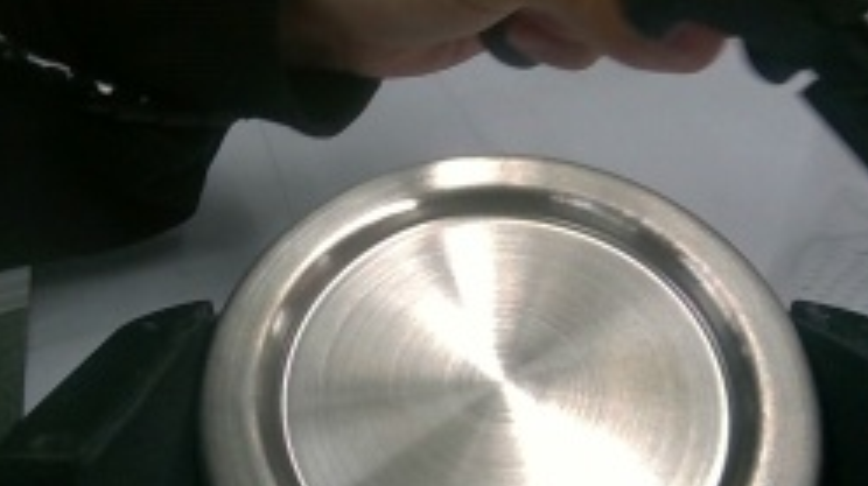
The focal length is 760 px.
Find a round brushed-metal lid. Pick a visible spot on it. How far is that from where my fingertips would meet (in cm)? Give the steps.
Where the fingertips would meet: at (488, 362), depth ~ 11.2 cm
Round brushed-metal lid: at (509, 417), depth ~ 8.0 cm
Ahead = object depth - fingertip depth = 8.0 - 11.2 = -3.2 cm
Right of the fingertips ~ 0.0 cm
Down from the fingertips ~ 0.4 cm
Straight-line distance = sqrt(ahead**2 + right**2 + down**2) = sqrt((-3.2)**2 + 0.0**2 + 0.4**2) = 3.2 cm
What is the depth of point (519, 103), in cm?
37.6
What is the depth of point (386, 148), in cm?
35.7
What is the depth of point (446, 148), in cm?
35.4
